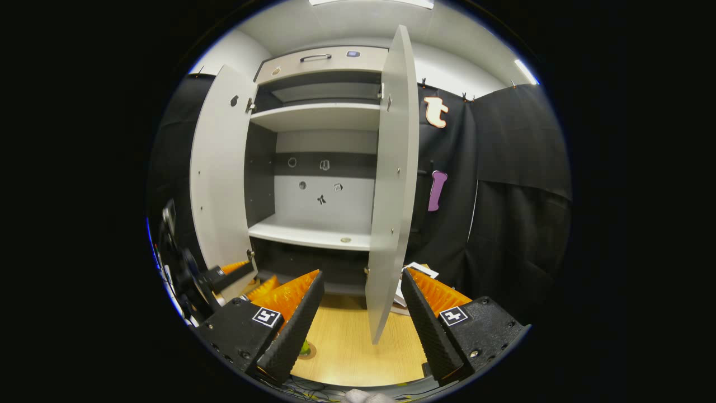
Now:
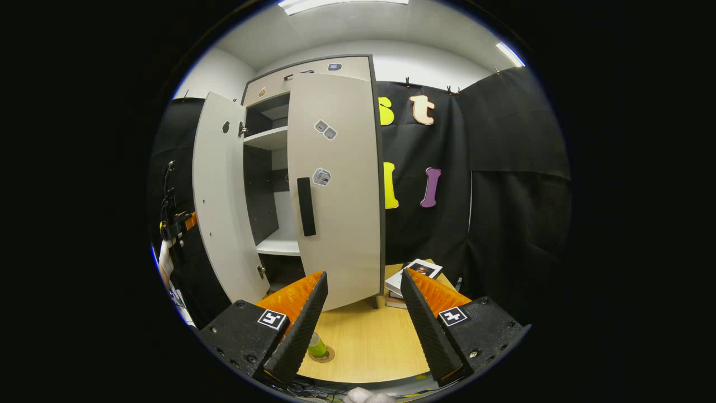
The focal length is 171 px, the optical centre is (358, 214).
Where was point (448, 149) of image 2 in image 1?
[457, 154]
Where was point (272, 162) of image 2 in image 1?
[277, 144]
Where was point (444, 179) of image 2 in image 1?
[450, 184]
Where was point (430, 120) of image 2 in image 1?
[443, 123]
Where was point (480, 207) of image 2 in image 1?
[483, 217]
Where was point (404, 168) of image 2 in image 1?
hidden
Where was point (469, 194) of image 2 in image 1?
[472, 202]
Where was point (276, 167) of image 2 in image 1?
[280, 150]
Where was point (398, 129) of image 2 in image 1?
hidden
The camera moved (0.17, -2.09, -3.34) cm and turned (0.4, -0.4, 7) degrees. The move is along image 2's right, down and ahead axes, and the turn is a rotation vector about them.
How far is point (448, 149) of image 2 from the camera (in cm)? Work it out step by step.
Match in image 1: (457, 154)
Lens distortion: too large to triangulate
Estimated depth ≈ 95.4 cm
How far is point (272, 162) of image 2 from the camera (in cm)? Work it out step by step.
Match in image 1: (277, 144)
Lens distortion: too large to triangulate
Estimated depth ≈ 72.5 cm
